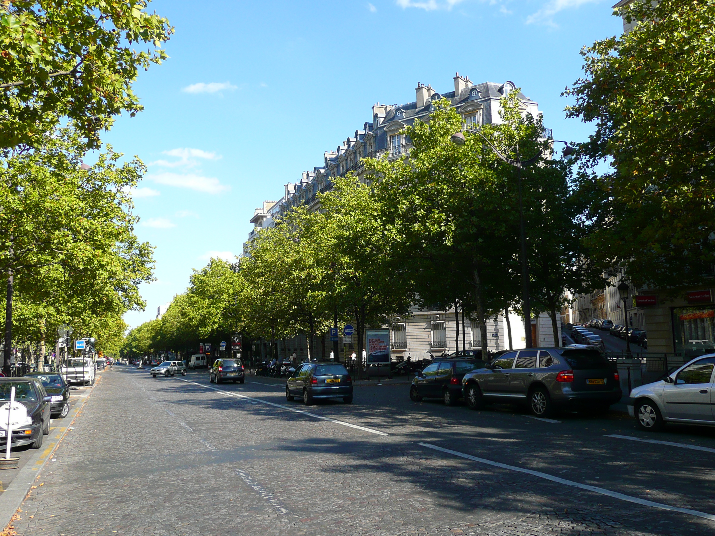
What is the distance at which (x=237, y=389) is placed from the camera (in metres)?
33.1

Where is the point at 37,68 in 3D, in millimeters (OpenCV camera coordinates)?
(-4555, -2840, 8982)

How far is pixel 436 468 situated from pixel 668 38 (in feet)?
40.4

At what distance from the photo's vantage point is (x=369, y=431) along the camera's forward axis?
44.6 feet

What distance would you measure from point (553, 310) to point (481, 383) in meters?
12.4

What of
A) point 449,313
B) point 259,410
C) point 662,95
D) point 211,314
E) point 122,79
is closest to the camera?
point 122,79

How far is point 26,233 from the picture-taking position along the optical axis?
2109 centimetres

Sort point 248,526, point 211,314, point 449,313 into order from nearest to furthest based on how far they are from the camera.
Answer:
point 248,526
point 449,313
point 211,314

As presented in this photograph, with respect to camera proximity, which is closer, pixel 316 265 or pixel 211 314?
pixel 316 265

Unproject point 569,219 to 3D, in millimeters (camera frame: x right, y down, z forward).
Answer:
(8391, -1942, 25500)

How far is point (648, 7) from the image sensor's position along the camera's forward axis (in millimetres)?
18039

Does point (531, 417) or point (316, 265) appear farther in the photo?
point (316, 265)

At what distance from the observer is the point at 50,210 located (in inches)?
833

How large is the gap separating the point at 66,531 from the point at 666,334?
28932 mm

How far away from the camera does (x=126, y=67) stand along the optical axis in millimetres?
10499

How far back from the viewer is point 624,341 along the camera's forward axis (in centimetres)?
5694

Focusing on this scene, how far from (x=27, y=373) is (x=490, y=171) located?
22.2 metres

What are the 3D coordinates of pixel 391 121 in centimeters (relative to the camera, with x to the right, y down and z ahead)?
(306, -1312, 5718)

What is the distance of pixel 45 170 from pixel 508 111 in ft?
59.0

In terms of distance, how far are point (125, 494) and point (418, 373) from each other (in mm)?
14603

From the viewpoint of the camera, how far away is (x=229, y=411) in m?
19.9

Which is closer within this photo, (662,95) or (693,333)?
(662,95)

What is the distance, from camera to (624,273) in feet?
77.0
